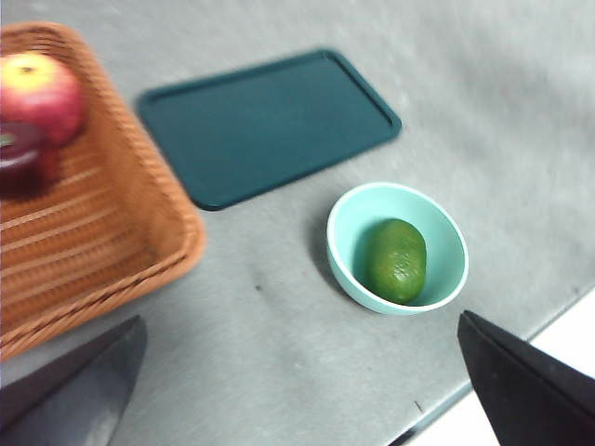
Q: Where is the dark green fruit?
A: In the mint-green bowl
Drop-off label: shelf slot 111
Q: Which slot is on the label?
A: Shelf slot 111
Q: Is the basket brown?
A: Yes
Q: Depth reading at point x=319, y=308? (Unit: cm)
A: 36.1 centimetres.
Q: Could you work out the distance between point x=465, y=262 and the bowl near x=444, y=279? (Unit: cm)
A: 2.2 centimetres.
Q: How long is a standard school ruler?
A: A standard school ruler is about 30 centimetres long.
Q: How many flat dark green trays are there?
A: One
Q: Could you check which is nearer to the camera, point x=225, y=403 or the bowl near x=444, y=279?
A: Point x=225, y=403.
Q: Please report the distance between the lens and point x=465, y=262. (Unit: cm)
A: 35.0 centimetres.
